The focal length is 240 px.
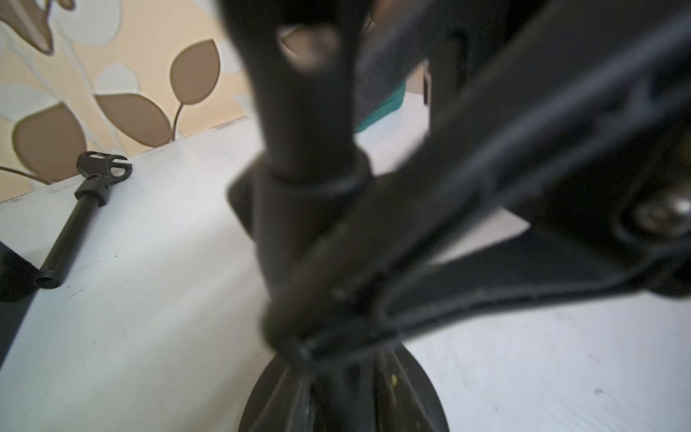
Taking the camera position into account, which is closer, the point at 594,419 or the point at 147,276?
the point at 594,419

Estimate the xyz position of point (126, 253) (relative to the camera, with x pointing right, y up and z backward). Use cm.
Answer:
(-21.3, -3.5, -23.5)

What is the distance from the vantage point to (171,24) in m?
0.38

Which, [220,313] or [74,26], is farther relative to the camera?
[74,26]

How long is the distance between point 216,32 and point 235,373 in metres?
0.51

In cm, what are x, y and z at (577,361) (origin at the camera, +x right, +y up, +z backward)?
(15.3, -9.0, -15.8)

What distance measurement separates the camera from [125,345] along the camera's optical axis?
0.17m

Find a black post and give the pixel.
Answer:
(305, 149)

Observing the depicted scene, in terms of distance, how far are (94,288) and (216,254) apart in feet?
0.33

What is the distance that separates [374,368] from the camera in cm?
8.0

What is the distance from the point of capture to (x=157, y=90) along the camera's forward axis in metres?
0.40

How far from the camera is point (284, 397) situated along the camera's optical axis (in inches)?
2.56

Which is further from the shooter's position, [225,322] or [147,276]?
[147,276]

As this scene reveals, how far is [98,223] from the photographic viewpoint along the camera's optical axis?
0.878ft

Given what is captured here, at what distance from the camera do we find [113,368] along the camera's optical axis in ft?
0.53

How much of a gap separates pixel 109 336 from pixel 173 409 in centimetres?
8.1

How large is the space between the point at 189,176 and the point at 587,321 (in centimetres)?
44.0

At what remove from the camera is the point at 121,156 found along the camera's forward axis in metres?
0.33
